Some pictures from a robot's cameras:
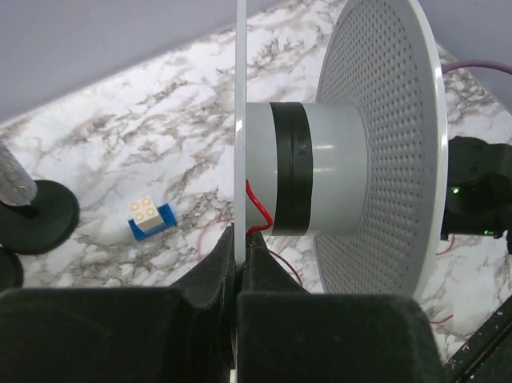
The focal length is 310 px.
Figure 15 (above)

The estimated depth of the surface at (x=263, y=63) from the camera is 62 centimeters.
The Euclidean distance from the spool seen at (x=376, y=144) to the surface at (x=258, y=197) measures 6 centimeters.
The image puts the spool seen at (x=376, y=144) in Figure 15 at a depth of 14 centimeters.
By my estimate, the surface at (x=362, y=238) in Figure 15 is 15 centimeters from the camera.
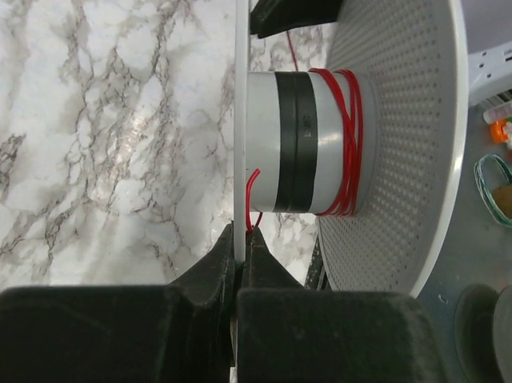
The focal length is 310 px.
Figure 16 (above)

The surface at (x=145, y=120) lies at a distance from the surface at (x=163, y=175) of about 7 centimeters.
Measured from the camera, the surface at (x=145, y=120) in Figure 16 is 38 centimeters away.
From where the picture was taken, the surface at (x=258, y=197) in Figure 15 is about 15 centimeters away.
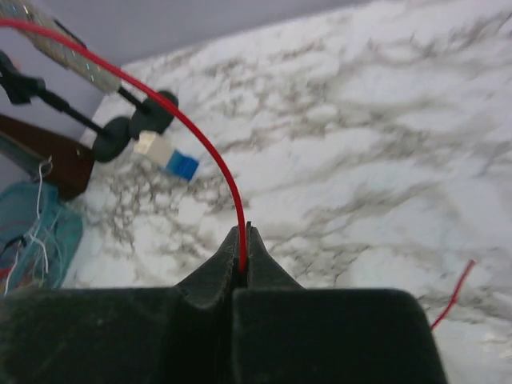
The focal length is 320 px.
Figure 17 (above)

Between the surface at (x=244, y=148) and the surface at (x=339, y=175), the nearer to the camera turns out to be the surface at (x=339, y=175).
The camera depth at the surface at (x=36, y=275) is 49 centimeters.
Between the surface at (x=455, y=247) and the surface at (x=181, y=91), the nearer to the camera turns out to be the surface at (x=455, y=247).
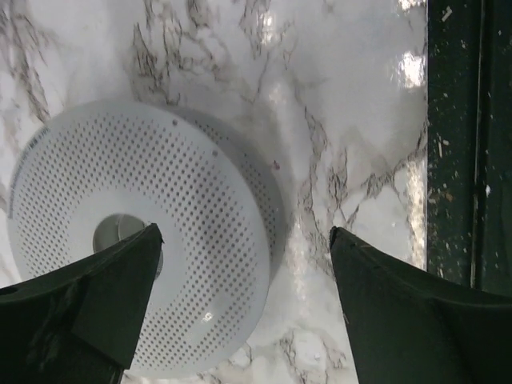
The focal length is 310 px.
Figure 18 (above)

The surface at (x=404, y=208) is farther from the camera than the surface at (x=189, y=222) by 3 centimeters.
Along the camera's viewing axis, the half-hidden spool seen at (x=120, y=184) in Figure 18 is 20 centimeters out.
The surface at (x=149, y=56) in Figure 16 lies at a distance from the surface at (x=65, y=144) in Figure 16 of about 16 centimeters.
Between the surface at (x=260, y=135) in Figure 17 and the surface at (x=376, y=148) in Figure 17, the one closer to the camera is the surface at (x=376, y=148) in Figure 17.
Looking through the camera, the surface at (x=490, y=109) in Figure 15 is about 64 centimeters away.
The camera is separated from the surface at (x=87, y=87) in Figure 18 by 26 centimeters.
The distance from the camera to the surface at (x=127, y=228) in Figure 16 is 35 centimeters.
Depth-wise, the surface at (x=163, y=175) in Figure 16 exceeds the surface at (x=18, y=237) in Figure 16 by 8 centimeters.
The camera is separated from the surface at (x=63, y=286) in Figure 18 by 8 centimeters.
